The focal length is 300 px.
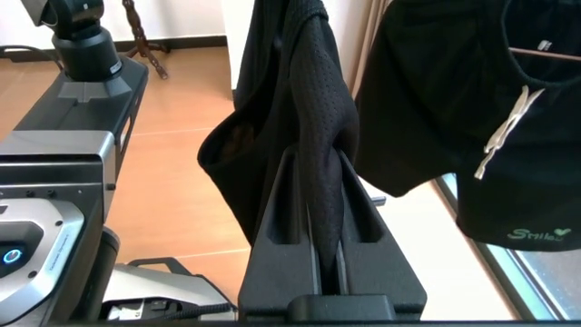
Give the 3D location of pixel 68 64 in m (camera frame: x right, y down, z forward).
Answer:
(-0.357, -0.166, 0.478)

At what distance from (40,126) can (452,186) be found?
145.7 cm

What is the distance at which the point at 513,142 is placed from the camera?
44.7 centimetres

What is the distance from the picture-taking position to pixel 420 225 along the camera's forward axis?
1240mm

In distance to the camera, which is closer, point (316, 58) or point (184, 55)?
point (316, 58)

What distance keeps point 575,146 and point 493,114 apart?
14.8 centimetres

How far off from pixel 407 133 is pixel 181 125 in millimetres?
1466

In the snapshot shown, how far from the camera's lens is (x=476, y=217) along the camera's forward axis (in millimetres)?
579

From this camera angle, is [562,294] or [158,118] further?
[158,118]

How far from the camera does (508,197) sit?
512 mm

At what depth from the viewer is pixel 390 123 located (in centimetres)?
51.1

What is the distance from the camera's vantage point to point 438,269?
1.11 m

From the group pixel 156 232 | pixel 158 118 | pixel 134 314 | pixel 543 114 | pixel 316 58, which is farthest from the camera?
pixel 158 118

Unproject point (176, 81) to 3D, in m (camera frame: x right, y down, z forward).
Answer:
(-0.766, -0.584, 2.048)

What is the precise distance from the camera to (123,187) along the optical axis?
4.562 feet

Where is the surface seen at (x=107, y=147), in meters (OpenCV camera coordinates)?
(-0.259, -0.025, 0.424)

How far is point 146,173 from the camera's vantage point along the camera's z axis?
4.775 ft

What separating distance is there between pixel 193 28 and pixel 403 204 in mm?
2015

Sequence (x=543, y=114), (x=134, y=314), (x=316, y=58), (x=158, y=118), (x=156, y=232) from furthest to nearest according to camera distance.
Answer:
1. (x=158, y=118)
2. (x=156, y=232)
3. (x=134, y=314)
4. (x=543, y=114)
5. (x=316, y=58)

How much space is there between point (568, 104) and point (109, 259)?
68.9 cm

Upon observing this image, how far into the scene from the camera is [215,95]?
6.335 ft

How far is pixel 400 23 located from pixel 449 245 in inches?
41.46

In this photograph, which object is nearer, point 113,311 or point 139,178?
point 113,311
